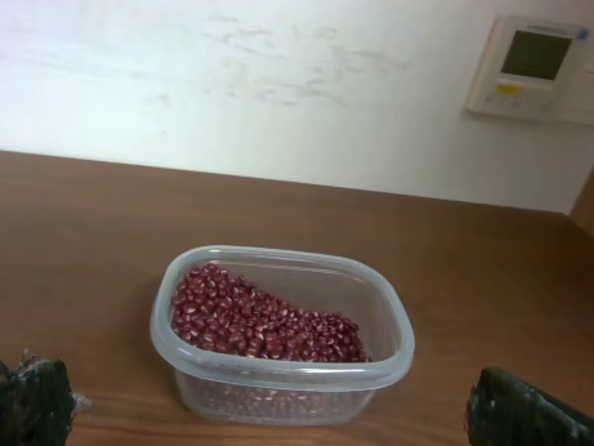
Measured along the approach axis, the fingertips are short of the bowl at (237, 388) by 11.2cm.
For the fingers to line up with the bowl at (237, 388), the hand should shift 2.3cm left.
